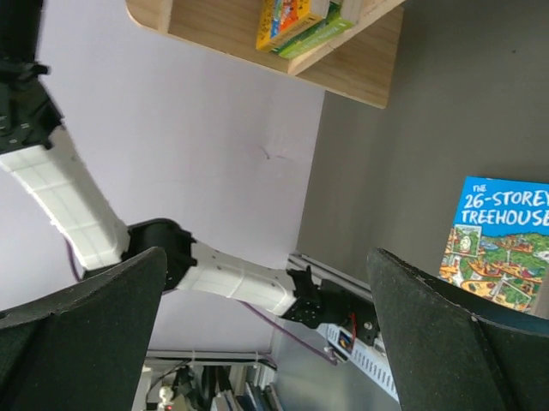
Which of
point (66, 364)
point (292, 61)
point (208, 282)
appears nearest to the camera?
point (66, 364)

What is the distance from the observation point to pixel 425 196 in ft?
1.727

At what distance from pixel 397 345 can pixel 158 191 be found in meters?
0.776

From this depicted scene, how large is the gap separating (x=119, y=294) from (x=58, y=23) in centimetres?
84.8

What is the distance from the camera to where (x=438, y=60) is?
1.789ft

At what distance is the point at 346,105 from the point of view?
798 millimetres

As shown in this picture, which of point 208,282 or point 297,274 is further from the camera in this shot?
point 297,274

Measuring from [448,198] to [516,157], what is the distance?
104 millimetres

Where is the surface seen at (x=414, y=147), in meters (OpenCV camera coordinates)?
(0.236, -0.102, 0.564)

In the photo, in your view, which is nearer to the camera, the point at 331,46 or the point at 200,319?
the point at 331,46

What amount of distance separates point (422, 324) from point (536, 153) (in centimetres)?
39.6

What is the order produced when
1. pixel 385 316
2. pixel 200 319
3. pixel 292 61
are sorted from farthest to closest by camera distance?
1. pixel 200 319
2. pixel 292 61
3. pixel 385 316

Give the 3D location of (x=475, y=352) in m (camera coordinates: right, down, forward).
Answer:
(0.043, 0.031, 0.072)

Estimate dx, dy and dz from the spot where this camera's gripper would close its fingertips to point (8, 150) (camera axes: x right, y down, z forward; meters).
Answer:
(-0.258, -0.077, 0.177)

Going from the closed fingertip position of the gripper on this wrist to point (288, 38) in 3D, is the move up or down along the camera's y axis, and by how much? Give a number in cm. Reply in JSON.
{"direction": "up", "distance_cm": 25.3}

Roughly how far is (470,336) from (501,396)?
12mm

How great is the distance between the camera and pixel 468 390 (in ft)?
0.244

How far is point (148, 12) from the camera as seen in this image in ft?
1.598

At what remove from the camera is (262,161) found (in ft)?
2.952

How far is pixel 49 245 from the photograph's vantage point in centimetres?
74.3

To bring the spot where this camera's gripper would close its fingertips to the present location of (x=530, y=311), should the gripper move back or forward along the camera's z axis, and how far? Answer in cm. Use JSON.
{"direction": "forward", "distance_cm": 18.5}

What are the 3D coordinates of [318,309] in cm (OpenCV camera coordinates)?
(7.8, 17.9, 59.2)

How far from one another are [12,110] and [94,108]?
1.608 feet

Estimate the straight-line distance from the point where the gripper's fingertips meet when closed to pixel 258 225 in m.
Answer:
0.765

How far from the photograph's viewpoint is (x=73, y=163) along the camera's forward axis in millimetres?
373

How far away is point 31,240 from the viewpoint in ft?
2.393

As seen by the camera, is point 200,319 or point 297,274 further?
point 200,319
